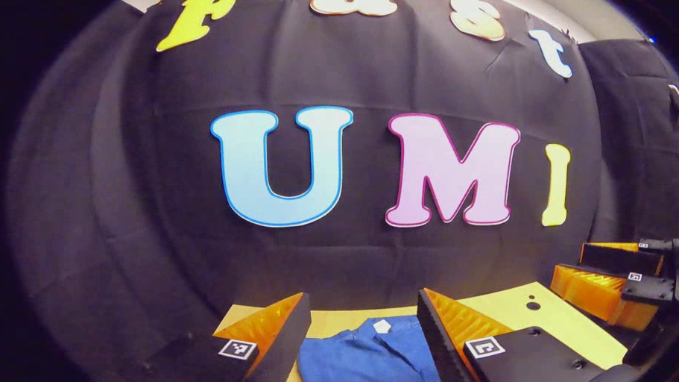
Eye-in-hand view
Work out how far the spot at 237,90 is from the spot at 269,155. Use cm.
22.8cm
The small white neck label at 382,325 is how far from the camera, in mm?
550mm
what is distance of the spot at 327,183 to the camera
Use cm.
58.6cm
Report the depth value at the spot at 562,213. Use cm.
58.8cm
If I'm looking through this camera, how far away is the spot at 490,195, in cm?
57.9cm
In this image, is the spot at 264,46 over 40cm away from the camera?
Yep
